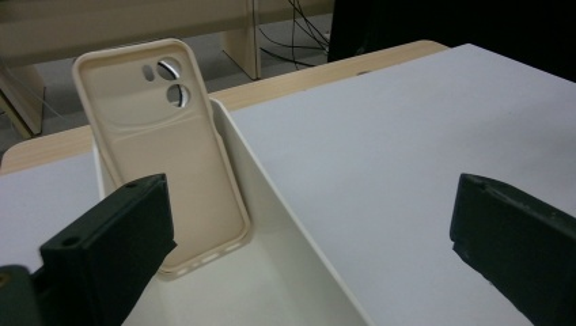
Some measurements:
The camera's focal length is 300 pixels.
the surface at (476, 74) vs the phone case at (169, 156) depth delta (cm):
27.5
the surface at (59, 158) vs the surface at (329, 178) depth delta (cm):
5.6
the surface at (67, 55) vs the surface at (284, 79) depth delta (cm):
82.4
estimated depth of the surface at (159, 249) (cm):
8.3
